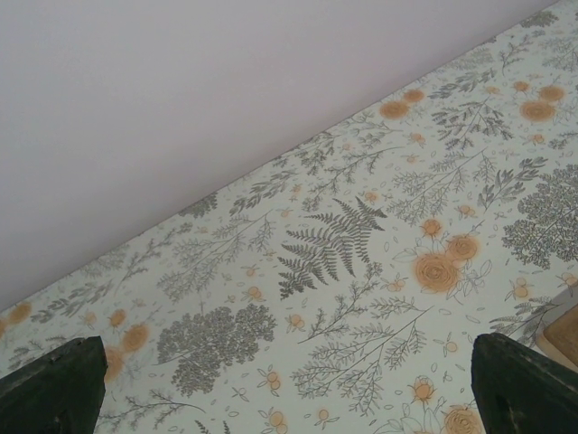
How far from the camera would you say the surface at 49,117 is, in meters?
Its depth is about 0.395m.
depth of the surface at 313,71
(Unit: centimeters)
That's 51.7cm.
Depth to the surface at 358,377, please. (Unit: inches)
Estimated at 14.1in.
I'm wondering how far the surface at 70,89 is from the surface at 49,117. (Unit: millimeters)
My estimate is 37mm.
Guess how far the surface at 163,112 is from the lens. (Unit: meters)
About 0.451m from the camera.
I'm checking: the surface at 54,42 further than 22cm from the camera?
Yep.
